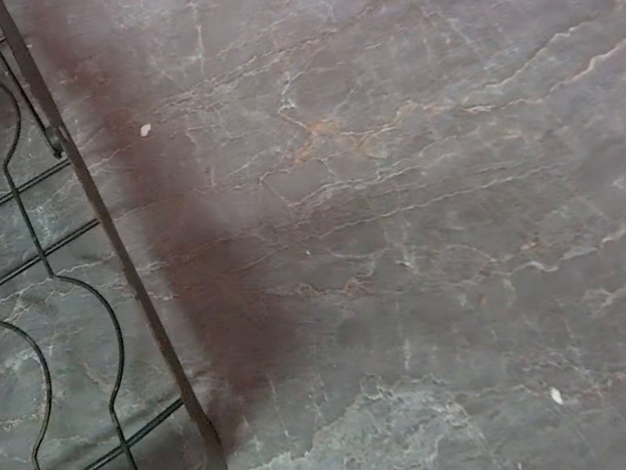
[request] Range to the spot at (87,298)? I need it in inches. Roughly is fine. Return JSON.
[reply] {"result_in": 10}
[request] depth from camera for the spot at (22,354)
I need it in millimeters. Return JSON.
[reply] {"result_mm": 255}
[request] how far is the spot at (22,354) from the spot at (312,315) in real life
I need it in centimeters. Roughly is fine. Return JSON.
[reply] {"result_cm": 14}
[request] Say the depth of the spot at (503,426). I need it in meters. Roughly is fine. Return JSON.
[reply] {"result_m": 0.25}
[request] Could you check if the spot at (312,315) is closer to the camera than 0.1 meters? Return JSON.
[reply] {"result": false}
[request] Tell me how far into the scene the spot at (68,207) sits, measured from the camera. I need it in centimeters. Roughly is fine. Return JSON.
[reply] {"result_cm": 28}
